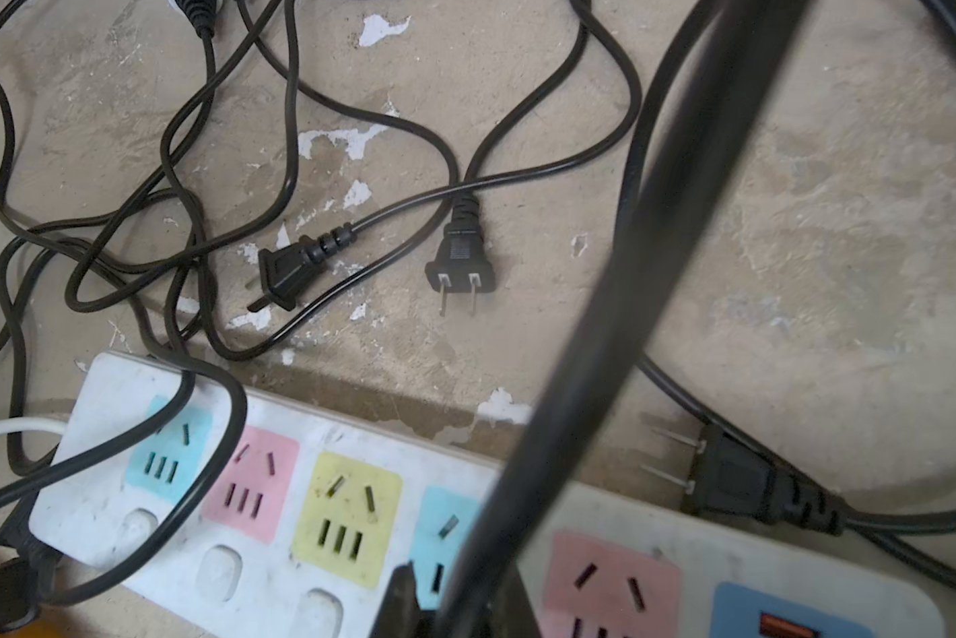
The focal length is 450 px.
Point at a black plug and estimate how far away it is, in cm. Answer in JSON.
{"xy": [460, 270], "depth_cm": 18.2}
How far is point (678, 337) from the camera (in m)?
0.167
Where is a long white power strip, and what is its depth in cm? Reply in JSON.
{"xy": [715, 632], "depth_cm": 11.7}
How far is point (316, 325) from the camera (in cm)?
21.4
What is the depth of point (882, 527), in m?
0.131
